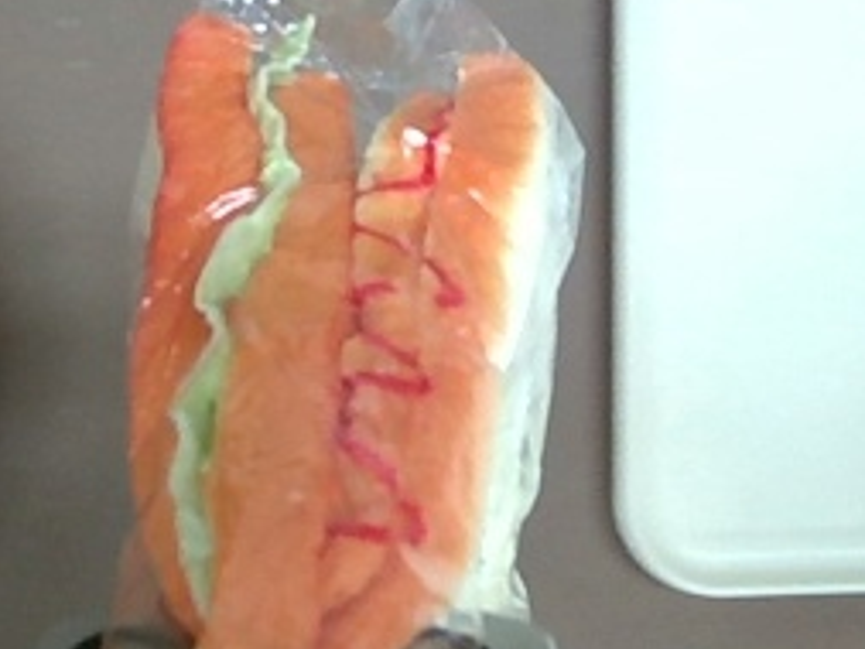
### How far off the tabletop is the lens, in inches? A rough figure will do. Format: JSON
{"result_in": 17}

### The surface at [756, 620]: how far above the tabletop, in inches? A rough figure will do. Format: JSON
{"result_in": 0}

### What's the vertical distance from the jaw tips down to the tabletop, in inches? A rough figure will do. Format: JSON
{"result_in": 11}

